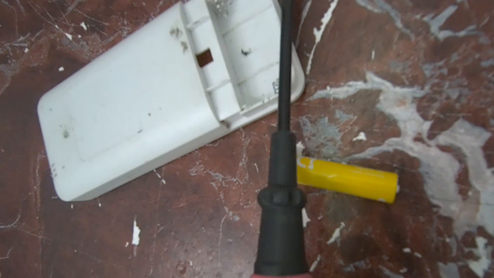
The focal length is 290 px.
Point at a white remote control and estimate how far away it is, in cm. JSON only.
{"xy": [152, 90], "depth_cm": 11.9}
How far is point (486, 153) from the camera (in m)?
0.100
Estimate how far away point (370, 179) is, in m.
0.102
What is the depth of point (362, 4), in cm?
11.3
